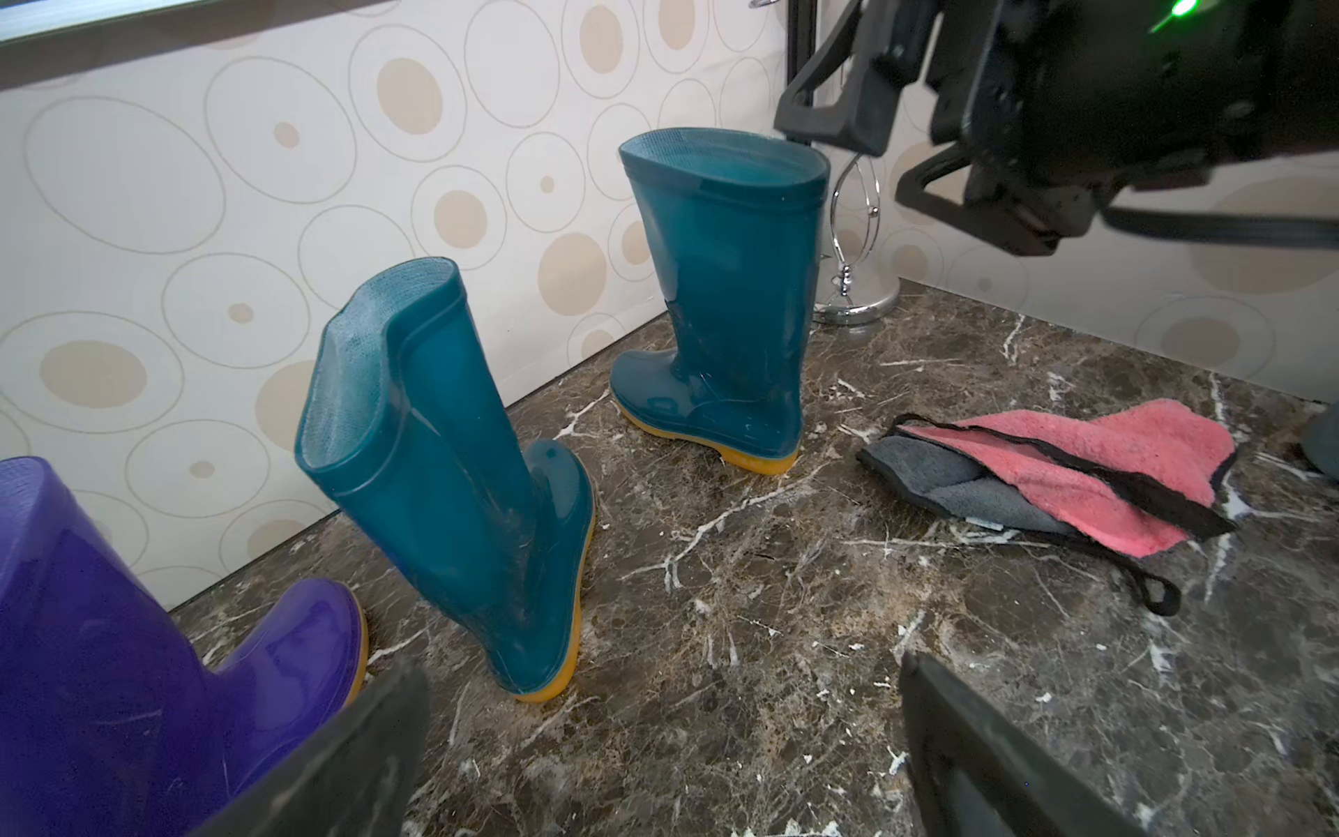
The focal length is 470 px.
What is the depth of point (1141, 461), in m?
0.353
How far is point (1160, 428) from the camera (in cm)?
38.7
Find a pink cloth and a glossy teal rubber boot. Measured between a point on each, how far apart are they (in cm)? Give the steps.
Pink cloth: at (1155, 440), depth ≈ 37.8 cm
Glossy teal rubber boot: at (476, 513), depth ≈ 24.1 cm
Difference across the image ≈ 49.6 cm
Depth difference = 37.8 - 24.1 = 13.7 cm
Straight-line distance = sqrt(difference across the image^2 + depth difference^2) = sqrt(49.6^2 + 13.7^2) = 51.5 cm
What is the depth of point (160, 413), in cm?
43.4
